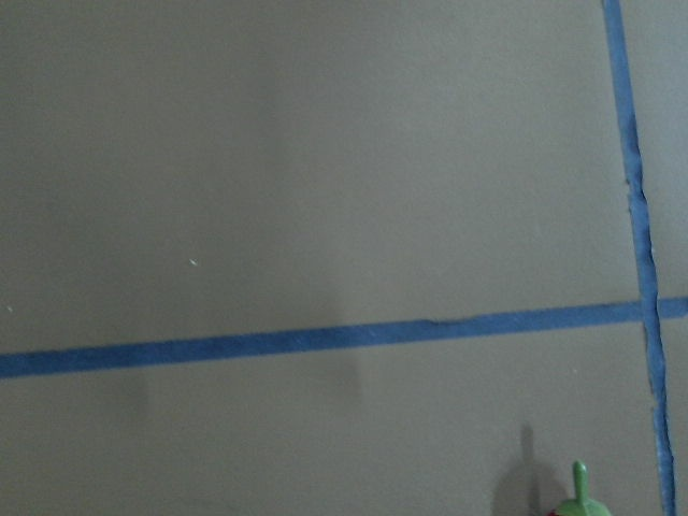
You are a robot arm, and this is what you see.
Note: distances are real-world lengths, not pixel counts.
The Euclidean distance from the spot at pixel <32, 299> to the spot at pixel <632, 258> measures 26.7 centimetres.
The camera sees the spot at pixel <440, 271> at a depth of 22.6 centimetres.
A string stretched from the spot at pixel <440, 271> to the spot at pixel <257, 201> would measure 8.7 centimetres.
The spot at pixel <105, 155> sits 20.9 centimetres from the camera.
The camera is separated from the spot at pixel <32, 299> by 20.0 centimetres.
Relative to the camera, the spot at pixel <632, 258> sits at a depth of 24.0 centimetres.
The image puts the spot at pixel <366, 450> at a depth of 21.4 centimetres.
